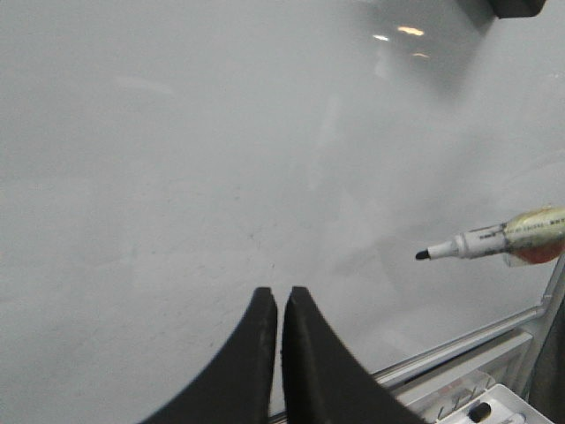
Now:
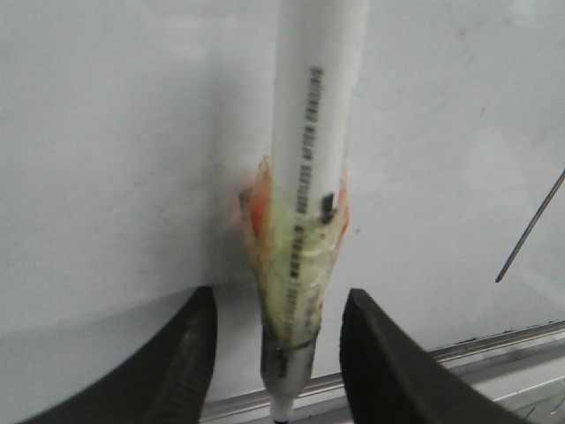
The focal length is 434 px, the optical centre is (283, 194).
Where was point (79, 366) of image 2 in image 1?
out of view
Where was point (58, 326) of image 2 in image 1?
out of view
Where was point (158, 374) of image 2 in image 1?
on the gripper
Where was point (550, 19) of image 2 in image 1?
[298, 222]
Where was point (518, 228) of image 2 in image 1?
hidden
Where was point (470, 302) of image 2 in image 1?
hidden
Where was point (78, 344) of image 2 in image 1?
out of view
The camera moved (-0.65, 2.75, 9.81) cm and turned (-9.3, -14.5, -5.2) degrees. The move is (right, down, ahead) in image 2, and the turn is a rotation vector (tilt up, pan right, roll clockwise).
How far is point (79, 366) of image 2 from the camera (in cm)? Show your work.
Same point in image 1: out of view, so can't triangulate
Depth ≈ 11.0 cm
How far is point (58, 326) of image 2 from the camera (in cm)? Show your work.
Same point in image 1: out of view, so can't triangulate
Depth ≈ 10.2 cm
